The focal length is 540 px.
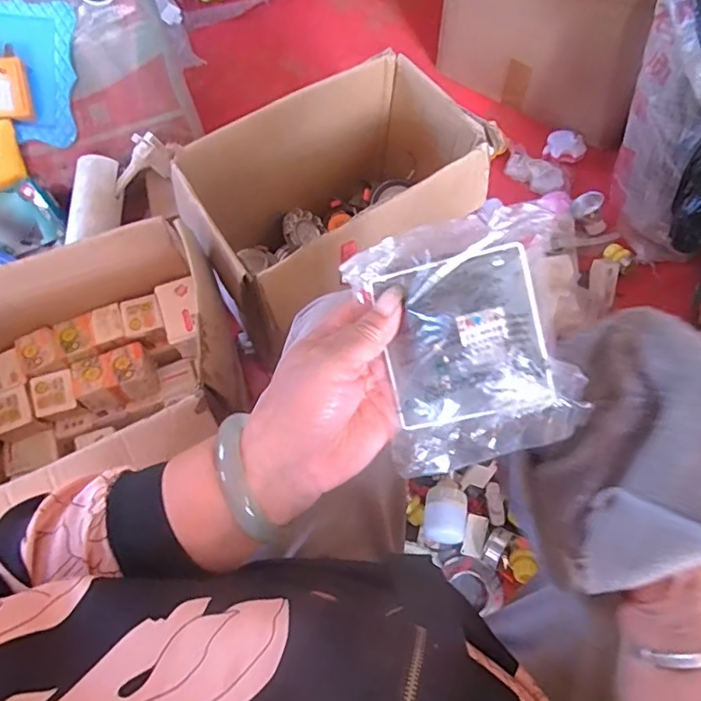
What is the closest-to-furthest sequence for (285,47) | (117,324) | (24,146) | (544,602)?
(544,602) → (117,324) → (24,146) → (285,47)

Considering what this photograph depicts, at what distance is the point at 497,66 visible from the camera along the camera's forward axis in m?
1.071

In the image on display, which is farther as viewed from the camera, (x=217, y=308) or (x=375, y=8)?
(x=375, y=8)

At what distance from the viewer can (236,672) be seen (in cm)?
22.2

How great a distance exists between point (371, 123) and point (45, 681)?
2.681ft

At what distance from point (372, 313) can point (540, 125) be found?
1.031 metres

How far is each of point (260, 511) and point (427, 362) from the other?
120 millimetres

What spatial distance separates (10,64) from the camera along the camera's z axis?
2.824 ft

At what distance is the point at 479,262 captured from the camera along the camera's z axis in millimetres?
292

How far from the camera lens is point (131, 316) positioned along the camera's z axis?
0.724 metres

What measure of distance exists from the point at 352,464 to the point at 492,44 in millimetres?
1024

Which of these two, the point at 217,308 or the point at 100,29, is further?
the point at 100,29

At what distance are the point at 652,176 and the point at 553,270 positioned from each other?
20.7 cm

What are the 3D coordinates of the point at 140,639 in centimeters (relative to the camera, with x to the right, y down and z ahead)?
(-8.8, 12.1, 22.6)

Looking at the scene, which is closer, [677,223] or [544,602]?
[544,602]

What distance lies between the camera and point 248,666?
0.225m

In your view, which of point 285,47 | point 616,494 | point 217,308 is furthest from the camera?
point 285,47

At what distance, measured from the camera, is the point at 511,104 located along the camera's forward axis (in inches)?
44.38

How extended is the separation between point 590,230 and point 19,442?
3.265ft

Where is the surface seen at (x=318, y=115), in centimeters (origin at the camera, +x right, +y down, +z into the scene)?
(-4.5, -33.2, 76.4)

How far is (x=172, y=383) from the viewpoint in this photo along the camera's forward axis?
755 millimetres

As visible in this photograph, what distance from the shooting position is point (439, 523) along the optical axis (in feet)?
2.517

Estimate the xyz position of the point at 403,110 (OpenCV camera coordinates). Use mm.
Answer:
(83, -379, 854)
